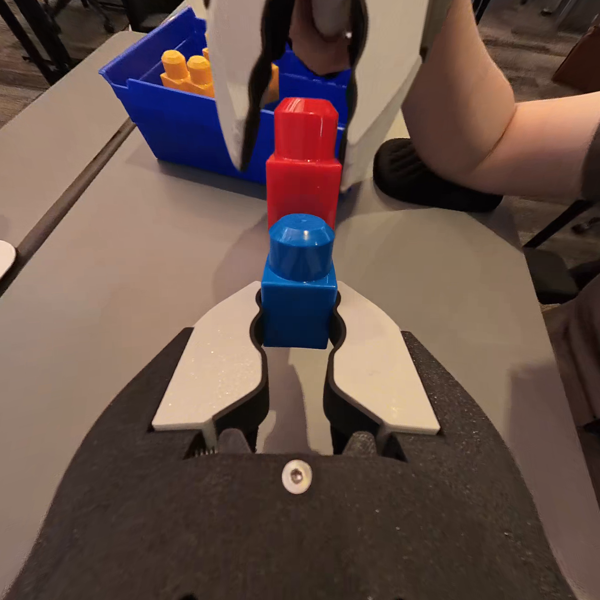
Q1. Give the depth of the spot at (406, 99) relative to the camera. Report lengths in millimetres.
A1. roughly 285 millimetres

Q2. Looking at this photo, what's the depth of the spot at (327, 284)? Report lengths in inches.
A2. roughly 4.0 inches

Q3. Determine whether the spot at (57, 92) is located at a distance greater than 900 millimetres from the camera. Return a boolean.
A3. false

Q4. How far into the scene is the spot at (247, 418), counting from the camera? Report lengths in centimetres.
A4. roughly 7.0 centimetres

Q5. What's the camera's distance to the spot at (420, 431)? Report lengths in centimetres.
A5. roughly 6.2 centimetres

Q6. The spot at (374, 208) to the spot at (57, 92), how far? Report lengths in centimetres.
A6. roughly 55.7 centimetres

